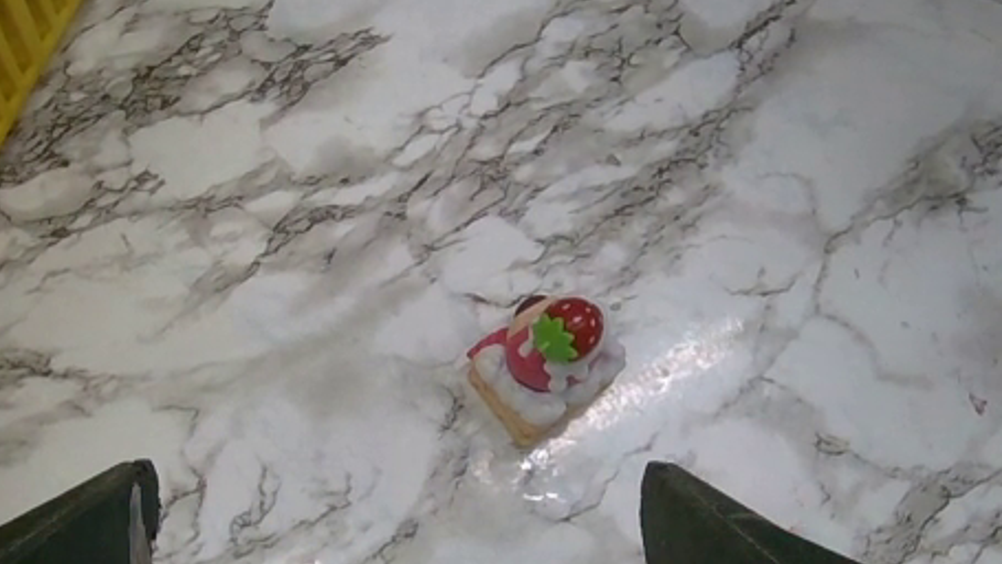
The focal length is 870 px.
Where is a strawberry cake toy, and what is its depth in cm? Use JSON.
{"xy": [542, 366], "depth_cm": 29.7}
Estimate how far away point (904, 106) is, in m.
0.40
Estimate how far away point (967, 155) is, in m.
0.39
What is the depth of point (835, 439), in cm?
34.7
